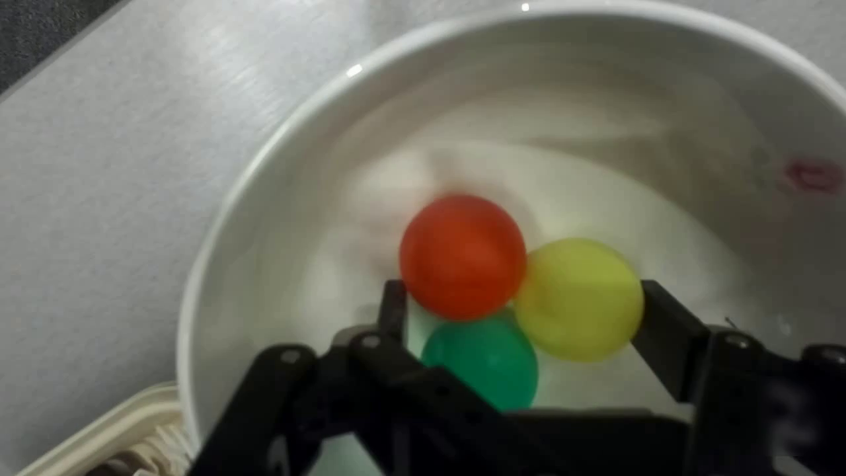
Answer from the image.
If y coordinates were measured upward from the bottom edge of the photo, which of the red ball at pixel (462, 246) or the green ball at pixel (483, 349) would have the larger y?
the red ball
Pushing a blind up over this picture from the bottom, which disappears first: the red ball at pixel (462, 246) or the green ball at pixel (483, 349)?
the green ball
